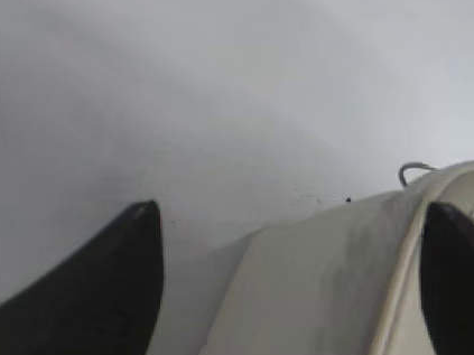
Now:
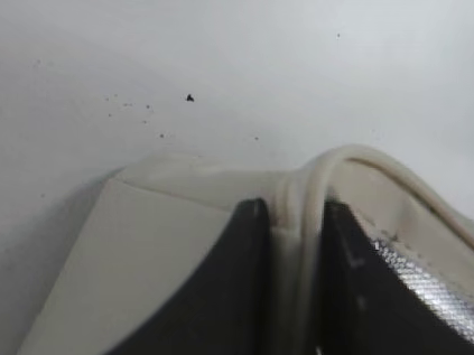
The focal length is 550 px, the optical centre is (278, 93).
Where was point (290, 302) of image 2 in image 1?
moved
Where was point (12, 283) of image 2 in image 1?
[202, 324]
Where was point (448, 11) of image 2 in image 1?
out of view
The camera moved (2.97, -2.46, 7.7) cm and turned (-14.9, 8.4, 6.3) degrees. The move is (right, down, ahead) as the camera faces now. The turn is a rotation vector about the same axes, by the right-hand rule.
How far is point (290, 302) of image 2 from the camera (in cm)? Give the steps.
In image 1: it moved, so can't triangulate
Depth by eye ≈ 10.2 cm
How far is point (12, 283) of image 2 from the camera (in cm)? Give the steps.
In image 1: (202, 324)
Lens distortion: small
Without the rotation = (202, 324) rotated by (14.9, -8.4, -6.3) degrees = (143, 184)
Shift in x = 143 - 12 = 131 px
Pixels from centre = 143 - 278 = -135 px
Depth = (focal length * move right - pixels from centre * move ahead) / shift = (550 * 2.97 - (-135) * 7.7) / 131 = (1633.5 - (-1039.5)) / 131 = 2673 / 131 = 20.4 cm
